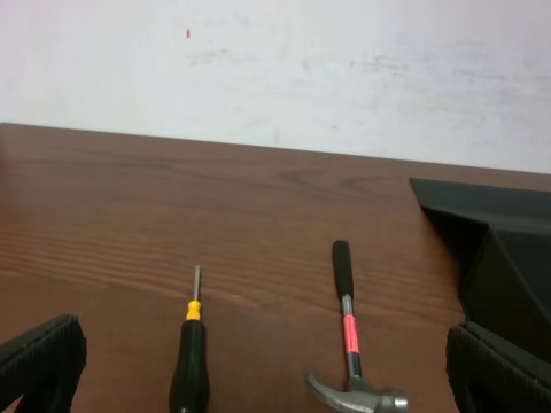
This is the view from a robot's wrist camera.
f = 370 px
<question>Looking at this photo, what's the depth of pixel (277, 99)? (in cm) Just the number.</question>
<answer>57.9</answer>
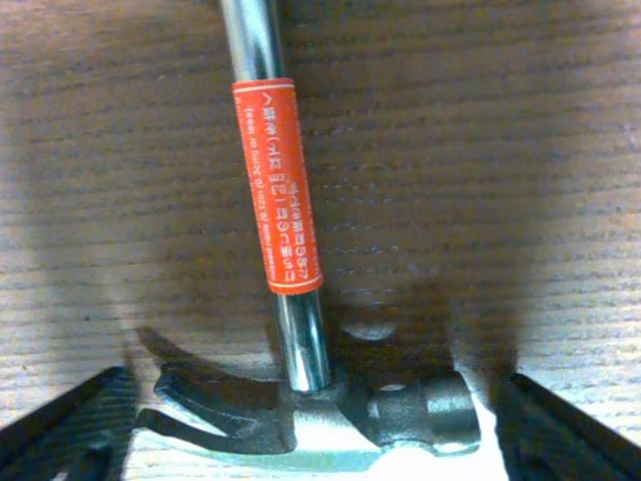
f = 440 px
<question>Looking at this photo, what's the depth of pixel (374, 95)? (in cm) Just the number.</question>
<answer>8.1</answer>
